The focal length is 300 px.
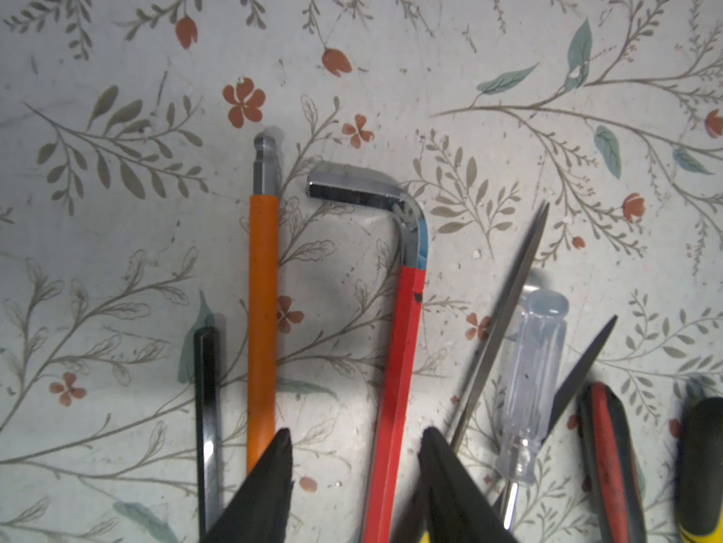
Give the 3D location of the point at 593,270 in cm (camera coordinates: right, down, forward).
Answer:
(10.5, 0.0, 14.0)

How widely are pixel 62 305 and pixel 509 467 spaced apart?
0.19 m

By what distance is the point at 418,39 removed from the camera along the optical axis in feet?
0.41

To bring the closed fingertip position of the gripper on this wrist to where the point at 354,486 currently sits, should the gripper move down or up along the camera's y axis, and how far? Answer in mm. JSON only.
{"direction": "down", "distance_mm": 36}

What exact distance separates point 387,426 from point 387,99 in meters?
0.12

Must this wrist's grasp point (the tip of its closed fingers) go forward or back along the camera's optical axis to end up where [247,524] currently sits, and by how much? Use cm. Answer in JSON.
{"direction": "back", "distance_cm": 3.4}

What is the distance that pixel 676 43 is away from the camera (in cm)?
13.8

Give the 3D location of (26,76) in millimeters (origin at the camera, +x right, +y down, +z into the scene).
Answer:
(-122, -66, 109)

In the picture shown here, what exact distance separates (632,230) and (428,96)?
109 millimetres

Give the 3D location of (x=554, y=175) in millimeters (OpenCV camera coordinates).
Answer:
(85, -39, 135)

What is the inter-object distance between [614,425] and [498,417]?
44 millimetres

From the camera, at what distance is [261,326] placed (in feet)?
0.38

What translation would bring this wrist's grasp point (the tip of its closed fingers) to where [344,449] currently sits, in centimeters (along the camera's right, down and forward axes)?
(-0.5, 2.0, 3.7)

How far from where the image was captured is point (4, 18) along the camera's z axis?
10.7 cm

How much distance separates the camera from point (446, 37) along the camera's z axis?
0.13 meters

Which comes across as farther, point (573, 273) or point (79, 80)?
point (573, 273)

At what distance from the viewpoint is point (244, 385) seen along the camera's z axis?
0.12 m

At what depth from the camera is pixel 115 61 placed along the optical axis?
112 mm

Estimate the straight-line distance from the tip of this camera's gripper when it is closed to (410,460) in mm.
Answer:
55

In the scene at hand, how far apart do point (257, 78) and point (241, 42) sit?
1.3 cm

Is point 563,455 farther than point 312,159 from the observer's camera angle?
Yes

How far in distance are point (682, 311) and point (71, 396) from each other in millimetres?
269

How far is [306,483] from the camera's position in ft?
0.43

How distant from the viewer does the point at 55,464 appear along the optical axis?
0.385ft
